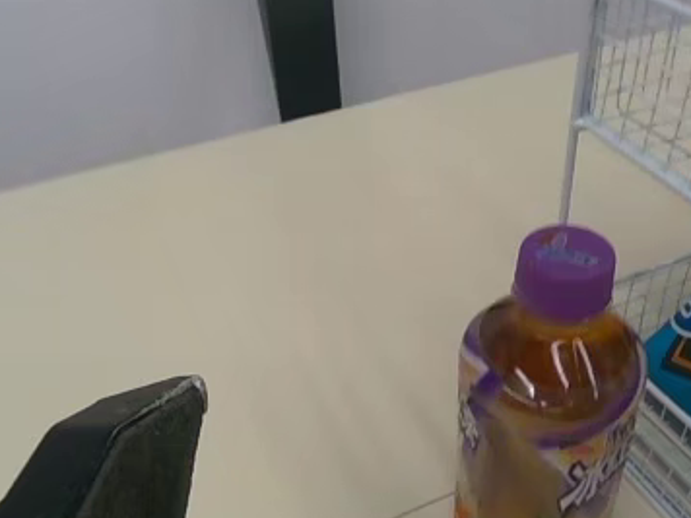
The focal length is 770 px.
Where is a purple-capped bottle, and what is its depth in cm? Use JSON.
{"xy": [550, 363], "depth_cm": 24.2}
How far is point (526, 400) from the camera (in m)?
0.243
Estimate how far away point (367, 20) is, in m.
0.764
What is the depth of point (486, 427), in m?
0.262
